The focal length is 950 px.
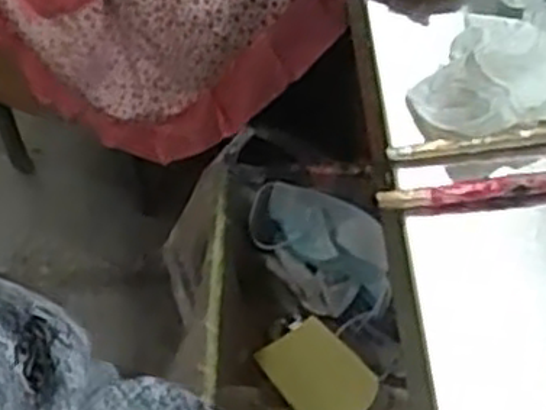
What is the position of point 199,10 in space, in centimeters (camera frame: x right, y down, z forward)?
(-7.3, -19.1, 94.1)

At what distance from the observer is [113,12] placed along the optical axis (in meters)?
1.029

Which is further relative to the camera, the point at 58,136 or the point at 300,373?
the point at 58,136

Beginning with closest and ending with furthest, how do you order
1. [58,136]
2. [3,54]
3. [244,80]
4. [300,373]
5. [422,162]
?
[422,162], [300,373], [244,80], [3,54], [58,136]

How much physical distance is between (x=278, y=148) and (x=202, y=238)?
0.122 metres

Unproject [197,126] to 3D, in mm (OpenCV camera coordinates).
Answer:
(-86, -89, 1079)

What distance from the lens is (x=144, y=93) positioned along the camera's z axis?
108.5cm

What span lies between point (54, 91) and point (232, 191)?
391 millimetres

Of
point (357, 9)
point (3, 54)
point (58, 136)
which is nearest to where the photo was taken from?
point (357, 9)

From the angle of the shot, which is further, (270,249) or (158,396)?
(270,249)

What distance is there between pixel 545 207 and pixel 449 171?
49mm

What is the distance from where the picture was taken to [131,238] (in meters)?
1.453

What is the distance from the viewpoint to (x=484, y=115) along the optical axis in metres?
0.463

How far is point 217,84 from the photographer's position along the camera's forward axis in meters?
1.017

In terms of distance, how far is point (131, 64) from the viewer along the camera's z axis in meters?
1.062

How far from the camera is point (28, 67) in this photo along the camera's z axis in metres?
1.199

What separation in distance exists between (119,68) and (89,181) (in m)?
0.414

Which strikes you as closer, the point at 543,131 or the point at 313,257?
the point at 543,131

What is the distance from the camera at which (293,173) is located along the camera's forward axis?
94.8 cm

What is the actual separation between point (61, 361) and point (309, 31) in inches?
25.31

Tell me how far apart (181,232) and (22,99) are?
1.284 ft

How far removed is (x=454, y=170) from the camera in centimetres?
48.1

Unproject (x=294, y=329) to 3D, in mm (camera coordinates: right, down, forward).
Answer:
(21, 121, 916)
